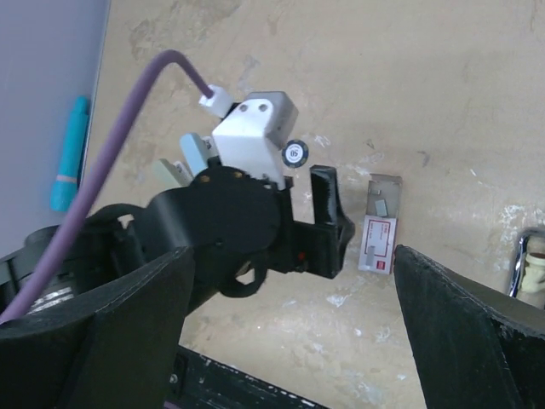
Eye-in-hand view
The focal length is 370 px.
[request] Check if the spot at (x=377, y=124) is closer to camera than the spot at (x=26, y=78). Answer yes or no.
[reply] Yes
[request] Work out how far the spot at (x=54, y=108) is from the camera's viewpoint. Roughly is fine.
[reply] 0.74m
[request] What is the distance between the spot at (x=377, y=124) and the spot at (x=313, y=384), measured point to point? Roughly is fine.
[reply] 0.35m
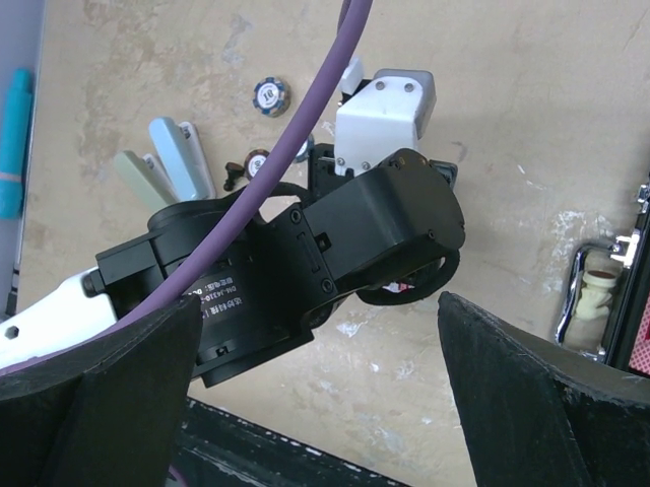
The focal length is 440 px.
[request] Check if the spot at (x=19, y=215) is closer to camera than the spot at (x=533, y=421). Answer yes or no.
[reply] No
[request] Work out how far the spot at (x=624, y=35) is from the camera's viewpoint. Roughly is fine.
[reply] 0.36m
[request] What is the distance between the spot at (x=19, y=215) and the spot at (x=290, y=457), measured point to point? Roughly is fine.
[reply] 0.57m
